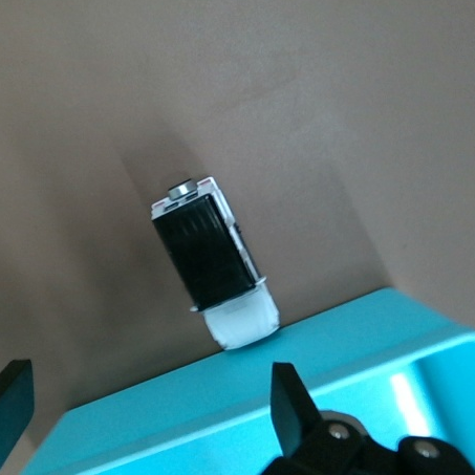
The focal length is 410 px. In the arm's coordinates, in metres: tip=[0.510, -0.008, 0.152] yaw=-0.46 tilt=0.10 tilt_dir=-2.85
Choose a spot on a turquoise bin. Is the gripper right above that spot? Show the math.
Turquoise bin: pixel (380, 359)
Spot straight below the gripper: (177, 282)
Gap right in the image ≈ 0.115 m
Gap up in the image ≈ -0.027 m
Image right, in the arm's axes = (cos(yaw), sin(yaw)) = (cos(-0.46), sin(-0.46)) = (0.896, -0.444)
Image up, in the arm's axes = (-sin(yaw), cos(yaw)) = (0.444, 0.896)
Move = gap right * image right + gap up * image up = 0.115 * (0.896, -0.444) + (-0.027) * (0.444, 0.896) = (0.091, -0.075) m
Target = tip + move = (0.510, -0.008) + (0.091, -0.075) = (0.601, -0.083) m
Length of the move = sqrt(0.091^2 + (-0.075)^2) = 0.118 m
Lined up (within 0.02 m)? 0.118 >= 0.02, so no
